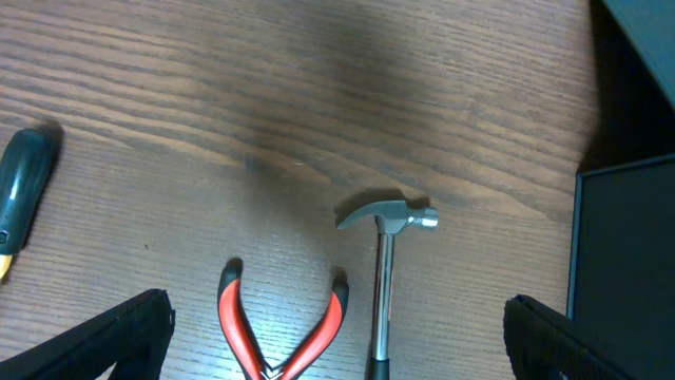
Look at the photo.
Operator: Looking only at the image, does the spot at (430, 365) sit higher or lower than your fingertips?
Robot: lower
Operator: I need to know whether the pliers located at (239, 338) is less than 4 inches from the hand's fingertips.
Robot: no
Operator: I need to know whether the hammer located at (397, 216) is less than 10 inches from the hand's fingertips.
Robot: yes
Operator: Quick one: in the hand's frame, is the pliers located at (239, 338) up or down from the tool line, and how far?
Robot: 4.0 inches down
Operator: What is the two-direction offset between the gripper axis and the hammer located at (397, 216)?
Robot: 1.5 inches to the right and 1.7 inches down
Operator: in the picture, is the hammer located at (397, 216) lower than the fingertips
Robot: no
